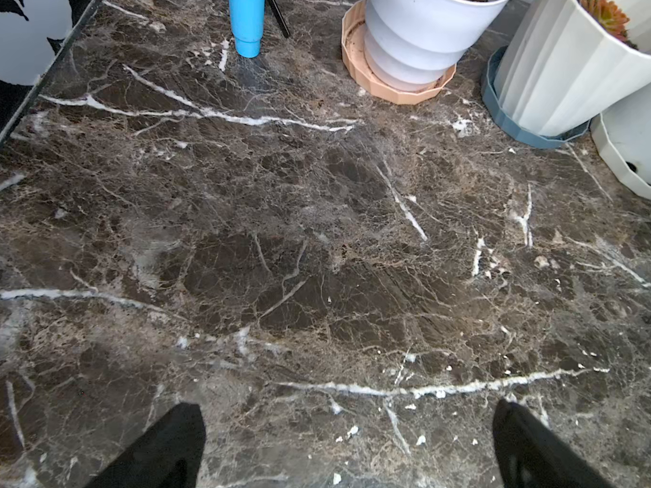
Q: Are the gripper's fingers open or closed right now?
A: The gripper's fingers are open and spread apart.
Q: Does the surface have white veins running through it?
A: Yes, it does.
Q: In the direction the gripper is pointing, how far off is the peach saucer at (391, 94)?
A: 12.0 in.
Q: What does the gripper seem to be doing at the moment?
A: It seems to be hovering over the marble-patterned surface with nothing between its fingers.
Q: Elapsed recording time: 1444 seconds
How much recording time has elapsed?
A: The elapsed recording time is 1444 seconds.
